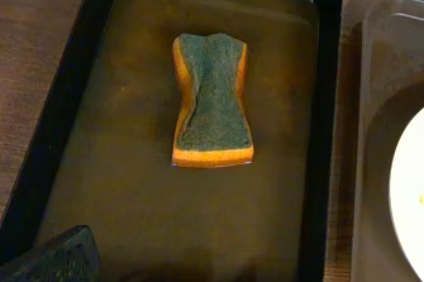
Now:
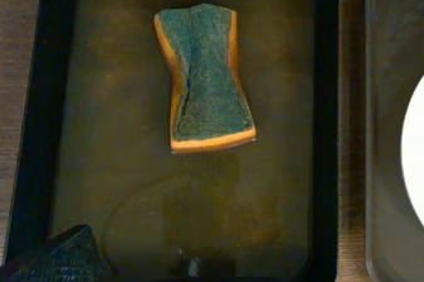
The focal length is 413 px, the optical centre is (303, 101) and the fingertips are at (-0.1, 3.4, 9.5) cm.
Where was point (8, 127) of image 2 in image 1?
[21, 124]
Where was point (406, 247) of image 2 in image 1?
out of view
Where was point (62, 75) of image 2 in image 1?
[81, 84]
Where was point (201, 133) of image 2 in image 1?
[203, 144]
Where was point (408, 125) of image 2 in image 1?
[396, 163]
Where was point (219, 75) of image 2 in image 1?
[226, 95]
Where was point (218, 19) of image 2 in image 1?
[231, 47]
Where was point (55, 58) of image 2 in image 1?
[79, 65]
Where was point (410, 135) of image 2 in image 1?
[398, 174]
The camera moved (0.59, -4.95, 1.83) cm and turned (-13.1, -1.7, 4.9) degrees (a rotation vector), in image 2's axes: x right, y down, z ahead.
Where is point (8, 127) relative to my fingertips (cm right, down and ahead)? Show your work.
Same point in image 1: (21, 124)
Lens distortion: small
Without the rotation = (21, 124) rotated by (13.1, 1.7, -4.9) degrees = (36, 53)
Parallax in y = 53 - 127 = -74 px
Pixels from centre = 53 - 101 = -48 px
Depth = (focal length * move down - pixels from centre * move ahead) / parallax = (413 * (-4.95) - (-48) * 1.83) / (-74) = (-2044.35 - (-87.84)) / (-74) = -1956.51 / (-74) = 26.4 cm
Right of the camera ~ -19.1 cm
Down from the camera ~ 1.7 cm
From the fingertips = (right, down, depth) - fingertips = (-19.1, 1.7, 26.4) - (-0.1, 3.4, 9.5) = (-19.0, -1.7, 16.9) cm
Between the fingers? no
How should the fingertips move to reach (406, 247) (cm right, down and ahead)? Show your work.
Same point in image 1: out of view, so can't triangulate
Depth ~ 30.4 cm
Right of the camera = (x - centre x) * depth / focal length = (406 - 303) * 30.4 / 413 = 7.6 cm
Down from the camera = (y - centre y) * depth / focal length = (247 - 101) * 30.4 / 413 = 10.7 cm
From the fingertips = (right, down, depth) - fingertips = (7.6, 10.7, 30.4) - (-0.1, 3.4, 9.5) = (7.7, 7.3, 20.9) cm
Between the fingers? no
